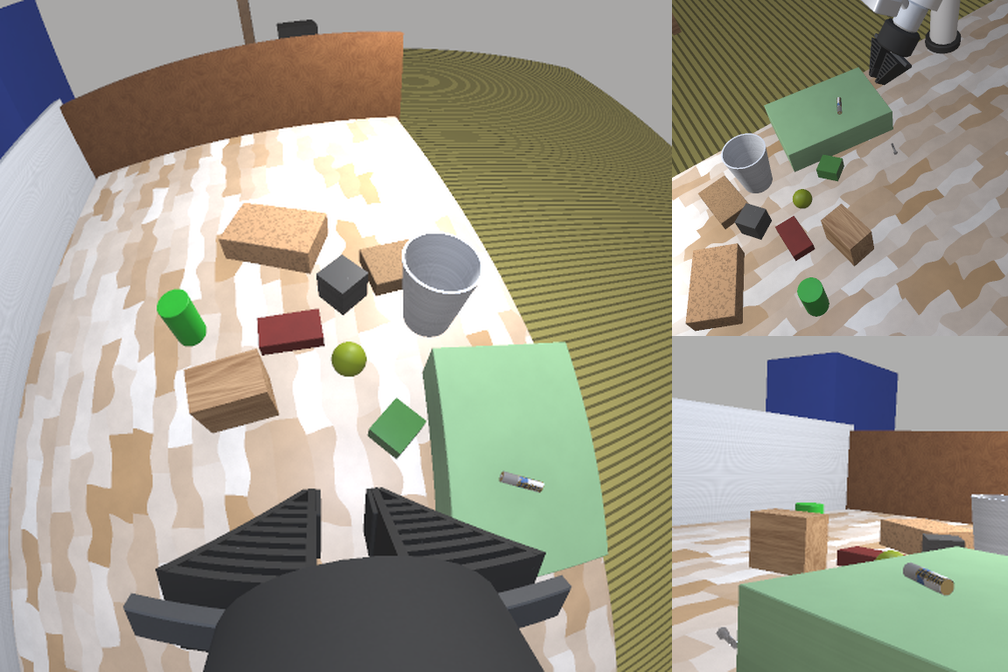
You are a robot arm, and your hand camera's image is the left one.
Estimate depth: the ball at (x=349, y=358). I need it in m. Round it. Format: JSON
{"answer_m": 0.39}
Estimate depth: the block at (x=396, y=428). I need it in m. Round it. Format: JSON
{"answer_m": 0.36}
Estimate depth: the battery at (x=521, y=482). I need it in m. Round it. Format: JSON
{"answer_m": 0.28}
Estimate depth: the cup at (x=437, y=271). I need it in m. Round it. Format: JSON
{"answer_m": 0.43}
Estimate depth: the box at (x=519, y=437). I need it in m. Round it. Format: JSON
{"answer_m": 0.31}
